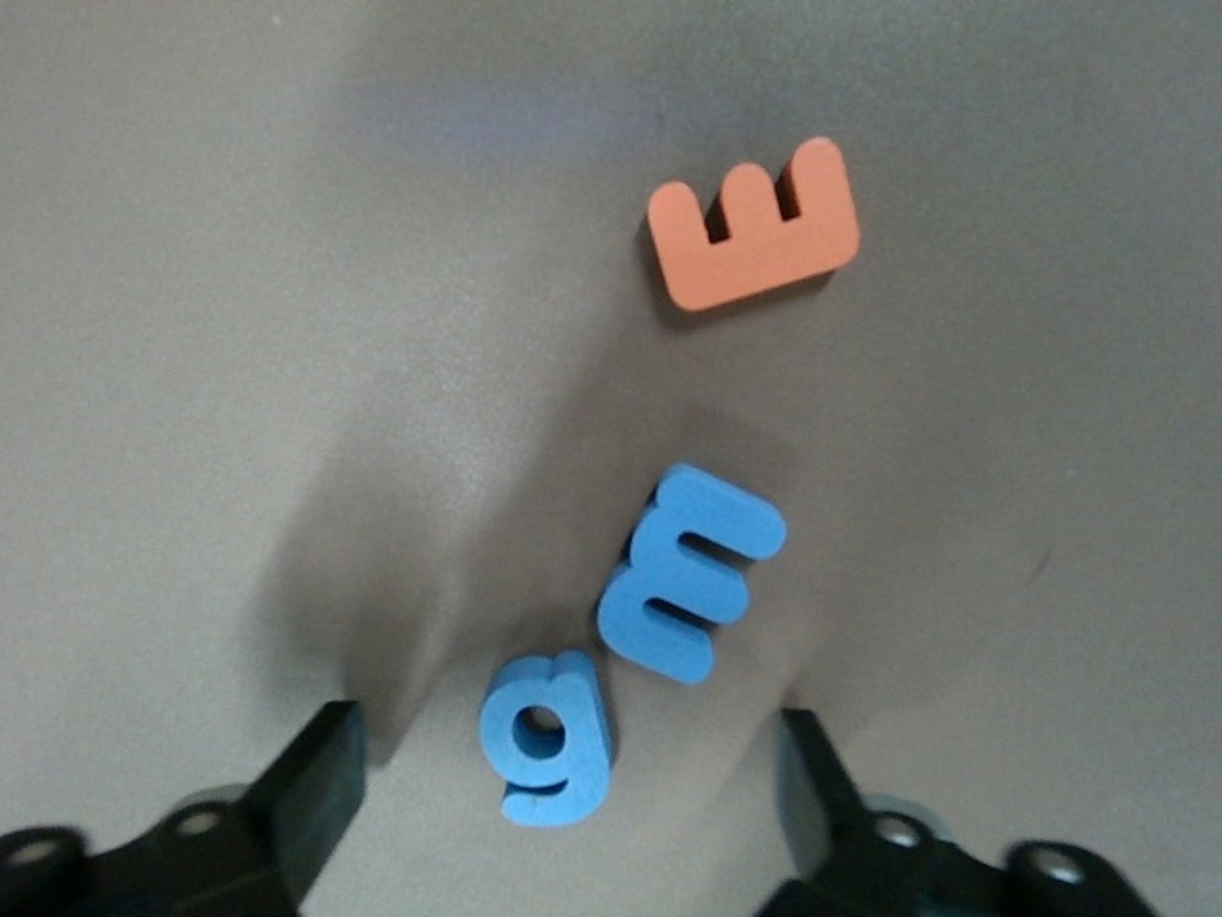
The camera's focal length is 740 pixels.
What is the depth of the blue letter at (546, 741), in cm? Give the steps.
Real size ≈ 3.4 cm
Edges: (528, 658), (564, 824)
Apparent size = sqrt((564 - 528)^2 + (824 - 658)^2) = 170 px
Distance = focal length * real size / apparent size = 740 * 3.4 / 170 = 14.8 cm
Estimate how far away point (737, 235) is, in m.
0.118
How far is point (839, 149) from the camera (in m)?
0.122
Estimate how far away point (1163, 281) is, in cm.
12.4
